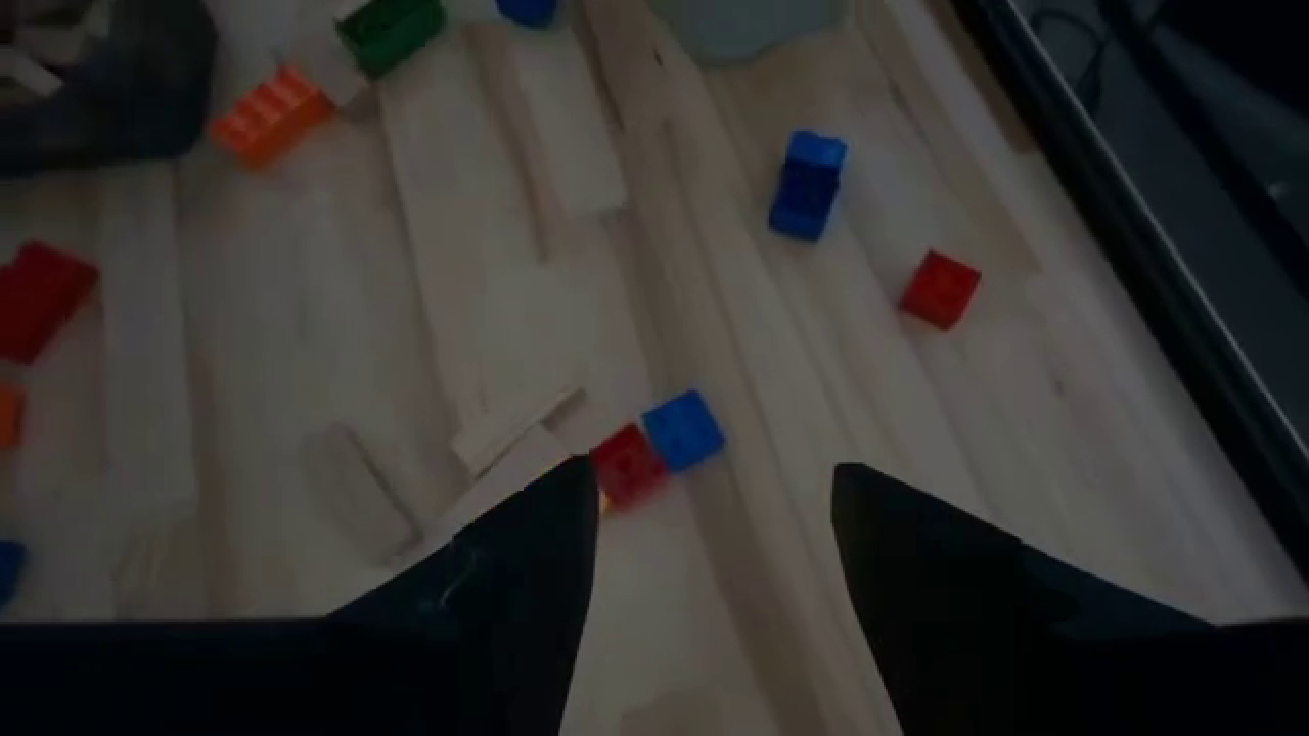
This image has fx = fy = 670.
[request] If the small blue block at (x=680, y=422) stays put, which way does the green brick at (x=389, y=29) go to reach it, right or left?
[reply] Right
[request] Identify the direction, left or right, in which the orange brick at (x=11, y=395) must move to be horizontally centred in the picture.
[reply] Right
[request] which way does the small blue block at (x=680, y=422) move in the image to get to the red block at (x=943, y=285), up or down?
[reply] Up
[request] Pretend the robot grabs the red block at (x=943, y=285) and brings it to the green brick at (x=389, y=29). Does the gripper carry it left or right in the frame?
[reply] Left
[request] Is a gripper opening of 0.07 m too small to fit around the red block at (x=943, y=285)? Return a boolean.
[reply] False
[request] Is a finger opening of 0.06 m wide enough for the small blue block at (x=680, y=422)? Return a boolean.
[reply] True
